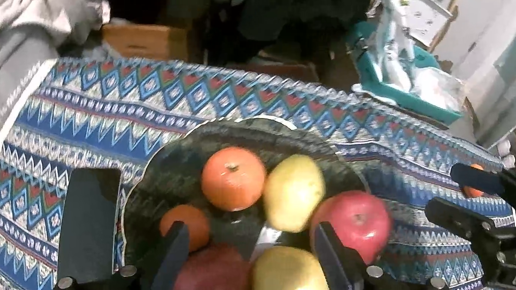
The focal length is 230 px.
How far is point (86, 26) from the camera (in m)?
0.448
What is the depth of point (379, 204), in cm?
17.5
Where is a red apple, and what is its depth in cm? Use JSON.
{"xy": [210, 287], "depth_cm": 15.6}
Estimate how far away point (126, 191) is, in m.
0.241
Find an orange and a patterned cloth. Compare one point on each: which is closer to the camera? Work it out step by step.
Orange: at (233, 176), depth: about 21.3 cm
Patterned cloth: at (81, 112), depth: about 25.6 cm
Depths: 21.3 < 25.6
Closer to the camera: orange
